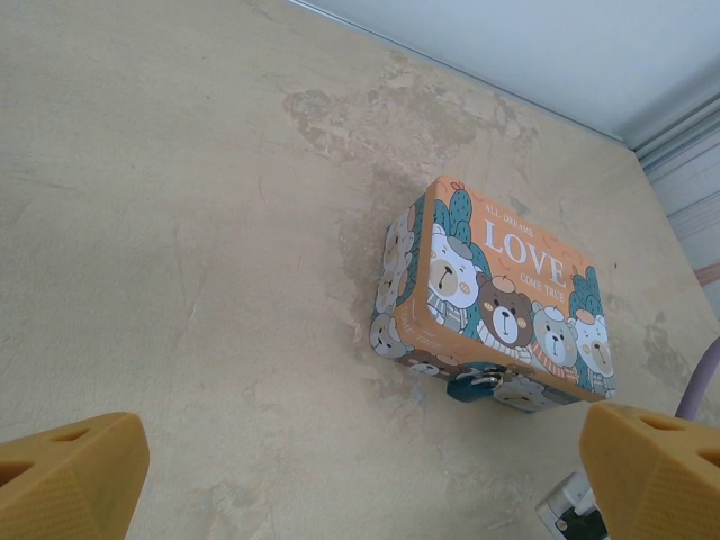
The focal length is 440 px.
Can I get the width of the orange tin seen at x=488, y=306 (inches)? 7.8in
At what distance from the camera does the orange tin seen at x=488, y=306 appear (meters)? 0.292m
